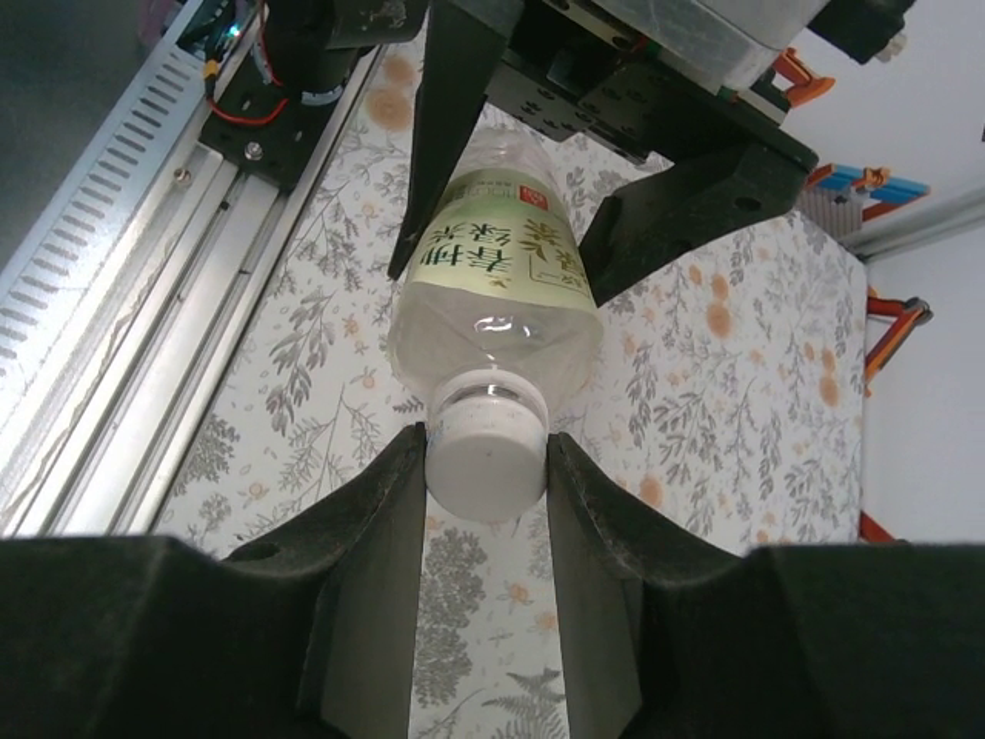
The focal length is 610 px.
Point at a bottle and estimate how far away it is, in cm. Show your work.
Position in the image: (494, 342)
Edges: (400, 297), (594, 356)
Span in pixels = sqrt((594 - 400)**2 + (356 - 297)**2) = 203 px
Physical span ~ 6.0 cm
Distance = focal length * physical span / span in pixels = 610 * 6.0 / 203 = 18.0 cm
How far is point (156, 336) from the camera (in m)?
0.380
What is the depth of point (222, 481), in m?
0.381
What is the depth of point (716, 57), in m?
0.111
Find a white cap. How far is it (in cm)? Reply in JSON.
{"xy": [487, 430], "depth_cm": 13.4}
